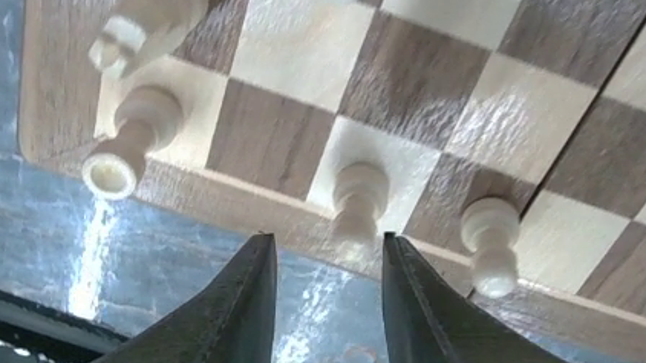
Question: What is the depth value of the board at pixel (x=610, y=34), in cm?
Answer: approx. 15.4 centimetres

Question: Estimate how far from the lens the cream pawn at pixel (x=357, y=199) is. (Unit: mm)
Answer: approx. 176 millimetres

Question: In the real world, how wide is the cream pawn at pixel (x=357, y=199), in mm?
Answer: approx. 15 millimetres

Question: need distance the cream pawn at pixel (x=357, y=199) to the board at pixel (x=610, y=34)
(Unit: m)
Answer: approx. 0.074 metres

